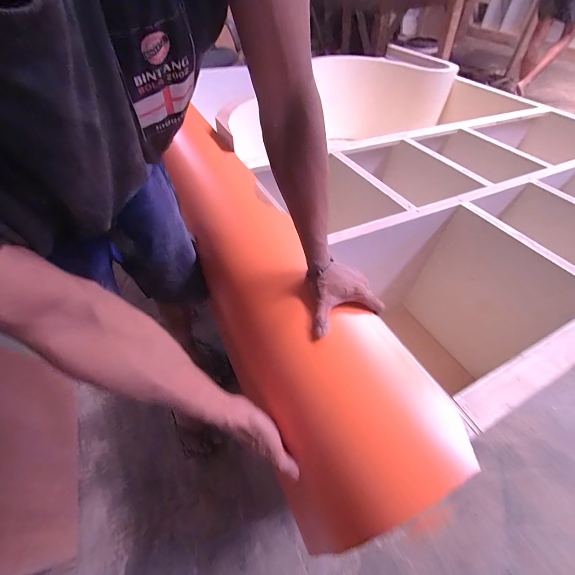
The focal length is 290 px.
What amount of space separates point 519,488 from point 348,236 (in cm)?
90.7

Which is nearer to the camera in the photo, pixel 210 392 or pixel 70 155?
pixel 70 155

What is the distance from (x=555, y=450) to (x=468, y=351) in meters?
0.445

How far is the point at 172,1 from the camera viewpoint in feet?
0.700

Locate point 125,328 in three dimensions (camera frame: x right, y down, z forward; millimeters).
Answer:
(-183, 46, 322)

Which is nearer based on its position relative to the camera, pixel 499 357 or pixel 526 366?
pixel 526 366

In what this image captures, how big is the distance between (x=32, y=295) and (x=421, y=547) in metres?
1.061

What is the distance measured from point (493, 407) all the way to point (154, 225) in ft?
2.180

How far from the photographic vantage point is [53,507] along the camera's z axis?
2.589 ft

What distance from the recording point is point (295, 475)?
41.2 centimetres

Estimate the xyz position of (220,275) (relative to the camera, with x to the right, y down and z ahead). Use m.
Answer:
(-0.167, -0.029, 0.710)

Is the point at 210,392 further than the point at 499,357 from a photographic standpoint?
No

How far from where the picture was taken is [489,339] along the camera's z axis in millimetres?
812

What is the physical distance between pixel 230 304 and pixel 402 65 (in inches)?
93.84

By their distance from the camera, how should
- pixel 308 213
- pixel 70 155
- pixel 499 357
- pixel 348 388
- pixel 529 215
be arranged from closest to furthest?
pixel 70 155 < pixel 308 213 < pixel 348 388 < pixel 499 357 < pixel 529 215

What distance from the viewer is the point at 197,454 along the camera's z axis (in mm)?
930

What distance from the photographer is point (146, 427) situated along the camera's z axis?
962mm

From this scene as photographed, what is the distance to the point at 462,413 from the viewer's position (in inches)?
15.67

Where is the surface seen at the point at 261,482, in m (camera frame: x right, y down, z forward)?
(-0.082, 0.611, 0.893)

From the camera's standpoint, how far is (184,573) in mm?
770

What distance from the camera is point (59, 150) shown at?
0.655ft

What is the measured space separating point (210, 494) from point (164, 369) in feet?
2.466

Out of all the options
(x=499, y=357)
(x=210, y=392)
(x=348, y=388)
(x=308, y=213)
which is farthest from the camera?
(x=499, y=357)
